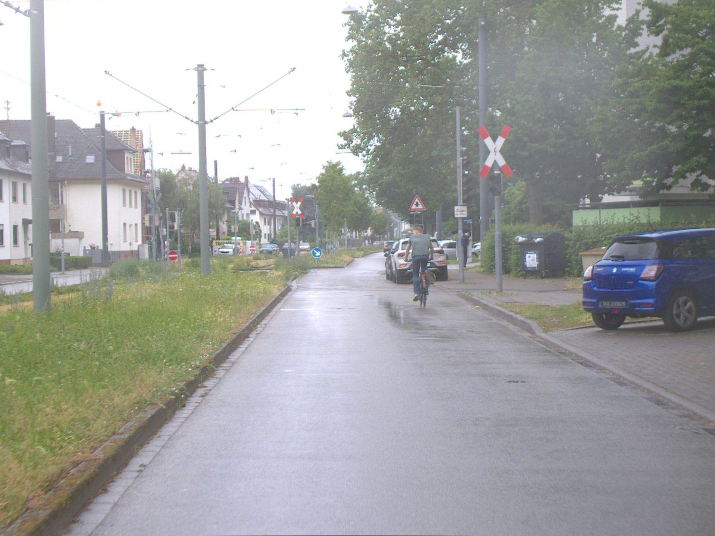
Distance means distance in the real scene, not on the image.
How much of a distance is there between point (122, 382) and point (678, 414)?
4810 millimetres

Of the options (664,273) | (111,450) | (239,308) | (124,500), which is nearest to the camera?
(124,500)

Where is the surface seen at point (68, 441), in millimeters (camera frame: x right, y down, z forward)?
(-1887, 1125, 9957)

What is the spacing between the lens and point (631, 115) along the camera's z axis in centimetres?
4617

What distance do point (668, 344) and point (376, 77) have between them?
57022mm

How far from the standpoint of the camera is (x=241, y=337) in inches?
826

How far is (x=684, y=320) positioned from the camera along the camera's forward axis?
2212 centimetres

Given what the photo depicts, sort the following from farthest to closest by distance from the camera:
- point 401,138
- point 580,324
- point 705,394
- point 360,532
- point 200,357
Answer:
point 401,138 > point 580,324 > point 200,357 > point 705,394 > point 360,532

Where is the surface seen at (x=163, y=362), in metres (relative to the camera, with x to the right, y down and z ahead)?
(-1.97, 0.95, 15.50)

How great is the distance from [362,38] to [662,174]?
2770 cm

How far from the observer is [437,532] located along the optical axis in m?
8.10

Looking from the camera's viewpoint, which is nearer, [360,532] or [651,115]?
[360,532]

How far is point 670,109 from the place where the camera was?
44010mm

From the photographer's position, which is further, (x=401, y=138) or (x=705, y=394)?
(x=401, y=138)

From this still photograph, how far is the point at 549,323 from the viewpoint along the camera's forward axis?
24.6m

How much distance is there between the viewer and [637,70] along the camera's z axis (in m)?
45.9

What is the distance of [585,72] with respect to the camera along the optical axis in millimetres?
51288

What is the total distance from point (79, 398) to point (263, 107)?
38.1m

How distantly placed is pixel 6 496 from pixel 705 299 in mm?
15767

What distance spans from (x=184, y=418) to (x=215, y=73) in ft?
121

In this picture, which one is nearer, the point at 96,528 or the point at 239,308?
the point at 96,528

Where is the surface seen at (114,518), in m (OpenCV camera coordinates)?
(-1.33, 1.36, 8.37)

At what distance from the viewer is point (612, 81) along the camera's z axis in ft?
168
